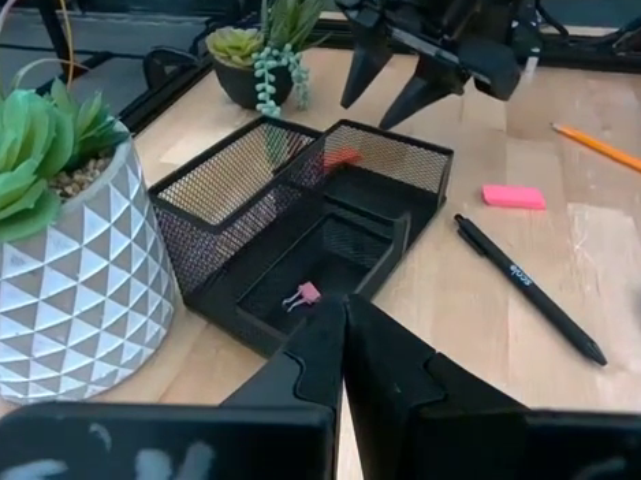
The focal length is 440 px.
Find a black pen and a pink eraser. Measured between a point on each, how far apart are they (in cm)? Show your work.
Black pen: at (470, 233), depth ≈ 33.7 cm
Pink eraser: at (510, 197), depth ≈ 36.8 cm
Gap in the image plane ≈ 5.5 cm
Depth gap = 36.8 − 33.7 = 3.1 cm
Total distance = √(gap in the image plane² + depth gap²) = √(5.5² + 3.1²) = 6.3 cm
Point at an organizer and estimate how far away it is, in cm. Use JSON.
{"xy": [298, 205], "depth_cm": 31.6}
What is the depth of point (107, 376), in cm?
25.0
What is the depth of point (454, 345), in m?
0.269
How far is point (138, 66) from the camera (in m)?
2.710
